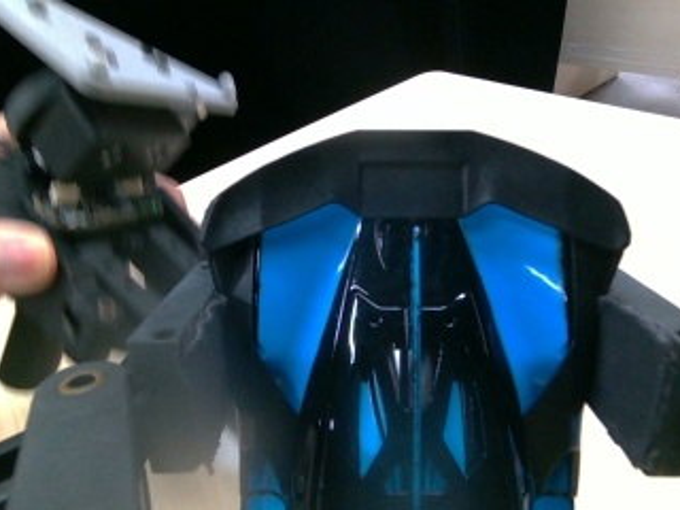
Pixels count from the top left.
- Is the separation between pixel (581, 338) and the camera under 3cm? (yes/no)
- no
- does the camera sit more than 6cm from pixel (47, 43)
(yes/no)
- yes
- Estimate the camera's range to pixel (222, 175). In cm, please. Tell me briefly.
- Close to 51.1cm.
- Taking depth into account, what's the distance between pixel (222, 175) and pixel (604, 479) in cm? Tell me briefly.
- About 44.1cm, straight-line.
- If you measured straight from pixel (137, 111) to pixel (47, 43) with a ruler, what would you get in cm? Tell me briefly.
- Close to 2.9cm.
- Which is at less depth: pixel (207, 364) or pixel (604, 479)? Tell me briefly.
- Pixel (207, 364) is nearer the lens.
- Give the depth of pixel (593, 243) relative to the camera. In cm, please. Tell me briefly.
- Pixel (593, 243) sits about 7.0cm away.
